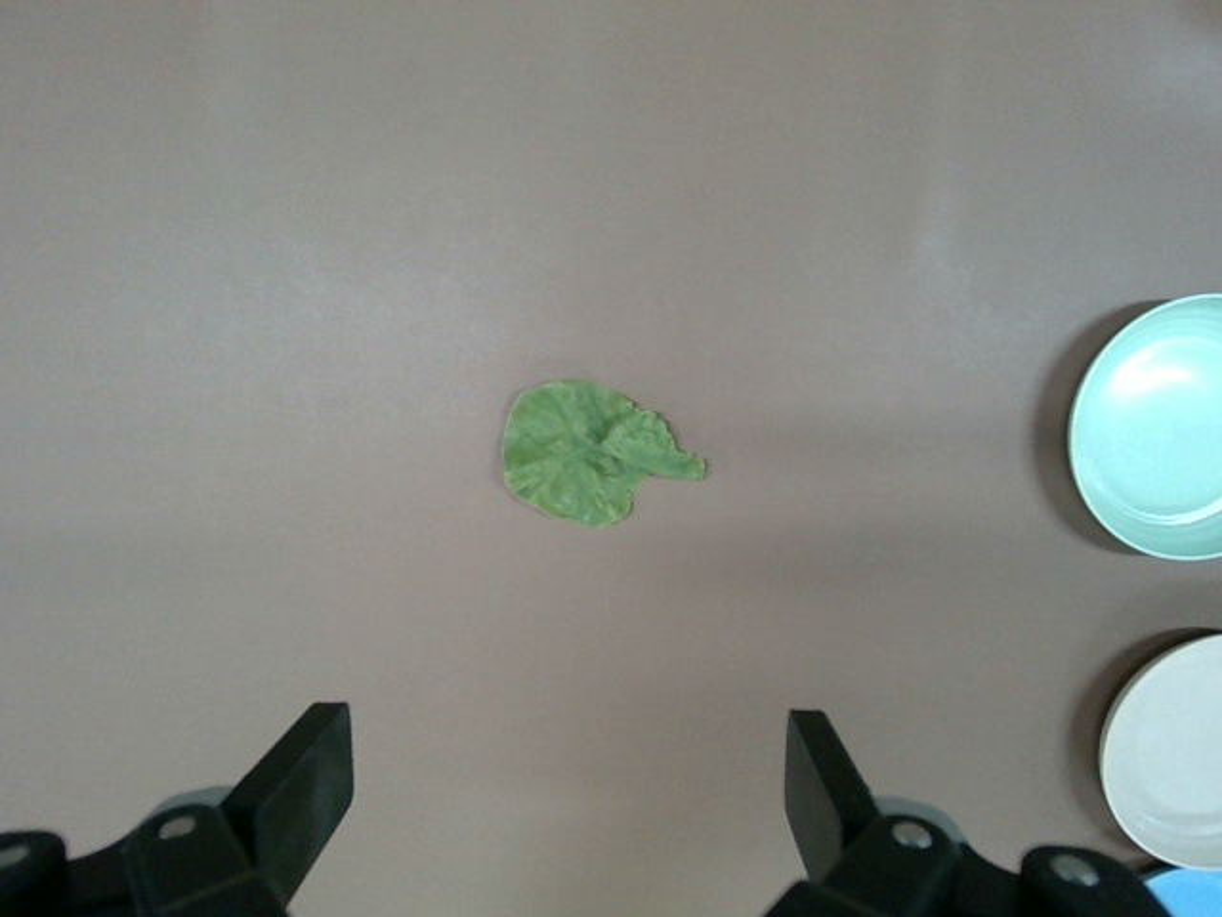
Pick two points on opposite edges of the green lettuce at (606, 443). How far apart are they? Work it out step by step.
Real span ≈ 10.0 cm
Endpoints: (580, 523), (622, 396)
Span in the image = sqrt((622 - 580)^2 + (523 - 396)^2) = 134 px
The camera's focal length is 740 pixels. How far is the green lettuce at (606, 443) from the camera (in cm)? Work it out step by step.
Distance from the camera = focal length * real span / span in the image = 740 * 10.0 / 134 = 55.2 cm
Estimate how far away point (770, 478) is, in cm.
56.2
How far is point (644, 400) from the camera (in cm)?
55.2
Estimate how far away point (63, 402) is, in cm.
54.0
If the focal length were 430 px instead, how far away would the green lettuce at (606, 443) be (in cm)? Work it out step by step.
Distance from the camera = focal length * real span / span in the image = 430 * 10.0 / 134 = 32.1 cm
